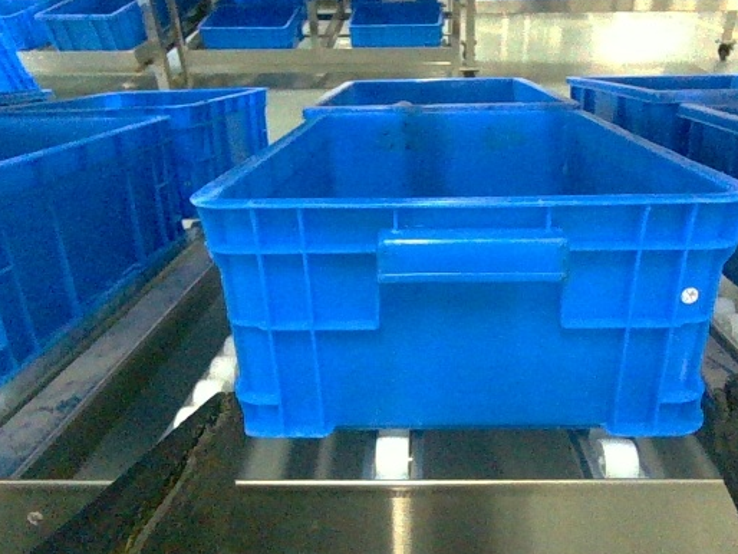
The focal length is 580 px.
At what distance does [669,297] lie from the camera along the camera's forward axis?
0.319 metres

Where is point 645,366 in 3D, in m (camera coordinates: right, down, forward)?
(0.170, 0.055, 0.340)

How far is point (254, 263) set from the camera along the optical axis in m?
0.333

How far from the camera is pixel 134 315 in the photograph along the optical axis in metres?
0.533

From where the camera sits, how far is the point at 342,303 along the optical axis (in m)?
0.339

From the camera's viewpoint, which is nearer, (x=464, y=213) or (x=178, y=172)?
(x=464, y=213)

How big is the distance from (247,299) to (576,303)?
193 mm

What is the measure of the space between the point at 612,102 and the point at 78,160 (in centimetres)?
71.3

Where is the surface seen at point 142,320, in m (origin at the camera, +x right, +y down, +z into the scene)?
(-0.198, 0.038, 0.522)

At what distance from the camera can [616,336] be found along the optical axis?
334mm

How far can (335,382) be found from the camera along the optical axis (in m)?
0.364

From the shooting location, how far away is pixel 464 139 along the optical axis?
70.1 cm

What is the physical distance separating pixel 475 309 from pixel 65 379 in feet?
1.005

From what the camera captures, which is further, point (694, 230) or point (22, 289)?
point (22, 289)

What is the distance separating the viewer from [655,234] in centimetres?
30.2

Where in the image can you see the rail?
[491, 527]

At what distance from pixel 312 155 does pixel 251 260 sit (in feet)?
1.024

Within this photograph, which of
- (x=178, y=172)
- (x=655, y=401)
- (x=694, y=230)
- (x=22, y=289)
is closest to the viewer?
(x=694, y=230)
